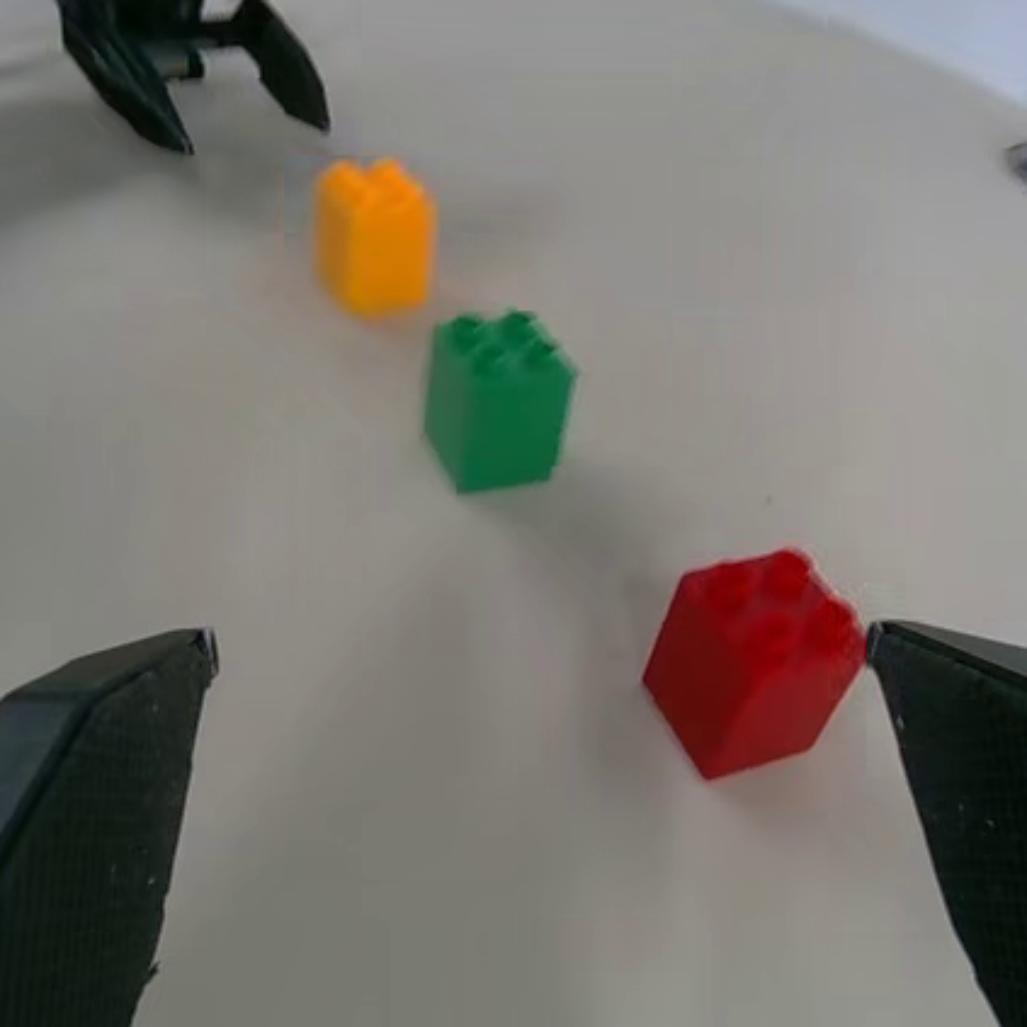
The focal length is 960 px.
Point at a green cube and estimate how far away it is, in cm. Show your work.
Location: (498, 394)
Edges: (500, 319), (500, 486)
Span in the image = 486 - 319 = 167 px
Actual span ≈ 4.7 cm
Distance = focal length × actual span / span in the image = 960 × 4.7 / 167 = 27.0 cm
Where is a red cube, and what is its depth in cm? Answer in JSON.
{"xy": [756, 656], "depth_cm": 19.6}
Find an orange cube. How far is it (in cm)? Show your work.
Location: (375, 224)
Edges: (376, 161), (376, 314)
Span in the image = 314 - 161 = 153 px
Actual span ≈ 5.1 cm
Distance = focal length × actual span / span in the image = 960 × 5.1 / 153 = 32.0 cm
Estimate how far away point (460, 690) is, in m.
0.228
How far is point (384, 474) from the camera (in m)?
0.279
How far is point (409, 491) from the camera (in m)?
0.275
